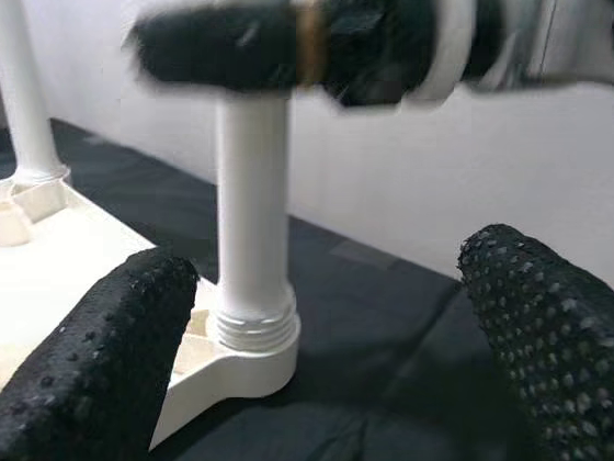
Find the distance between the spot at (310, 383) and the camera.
I'd estimate 33.3 centimetres.
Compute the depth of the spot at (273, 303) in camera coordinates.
Roughly 30.7 centimetres from the viewpoint.
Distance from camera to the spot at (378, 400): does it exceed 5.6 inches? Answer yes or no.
yes
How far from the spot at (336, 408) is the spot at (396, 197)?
27.1 centimetres or so.
